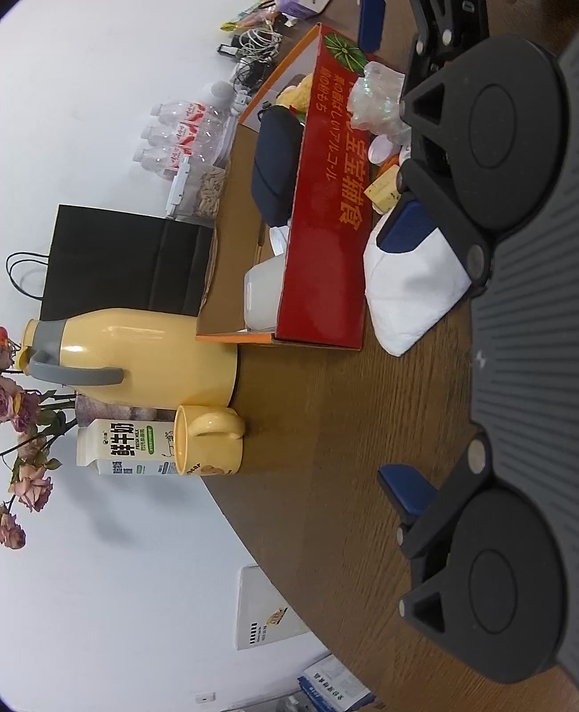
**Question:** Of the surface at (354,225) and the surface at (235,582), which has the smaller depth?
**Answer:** the surface at (354,225)

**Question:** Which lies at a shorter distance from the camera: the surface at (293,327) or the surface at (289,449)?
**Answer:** the surface at (293,327)

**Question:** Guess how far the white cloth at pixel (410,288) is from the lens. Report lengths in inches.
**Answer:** 7.2 inches

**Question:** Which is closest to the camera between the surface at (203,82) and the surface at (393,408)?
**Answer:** the surface at (393,408)

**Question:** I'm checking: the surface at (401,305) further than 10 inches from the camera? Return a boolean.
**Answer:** false

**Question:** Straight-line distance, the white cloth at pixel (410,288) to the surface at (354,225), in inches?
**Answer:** 2.8 inches

